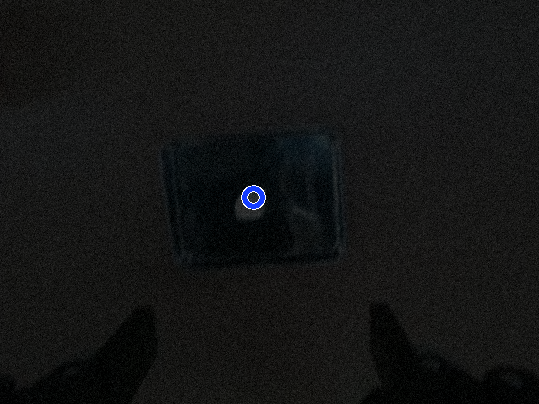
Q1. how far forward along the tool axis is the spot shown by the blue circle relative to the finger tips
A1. 0.397 m

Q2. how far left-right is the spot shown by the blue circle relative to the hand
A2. left by 0.042 m

